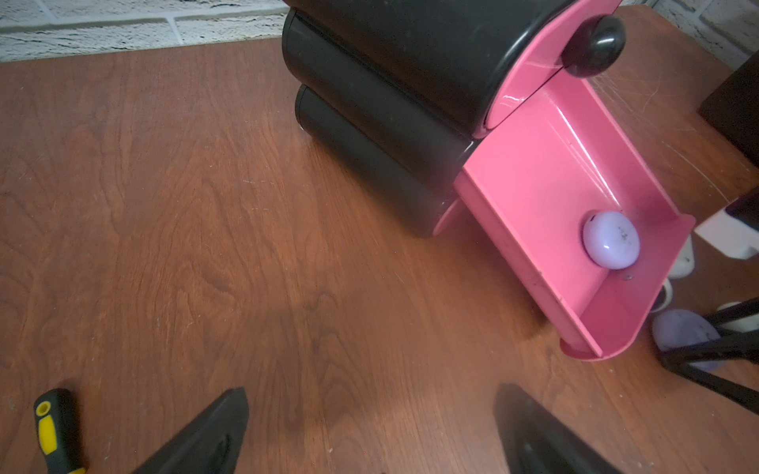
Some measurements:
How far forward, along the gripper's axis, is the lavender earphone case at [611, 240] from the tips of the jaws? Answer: 0.138 metres forward.
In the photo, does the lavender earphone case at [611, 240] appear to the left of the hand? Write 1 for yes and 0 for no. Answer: 0
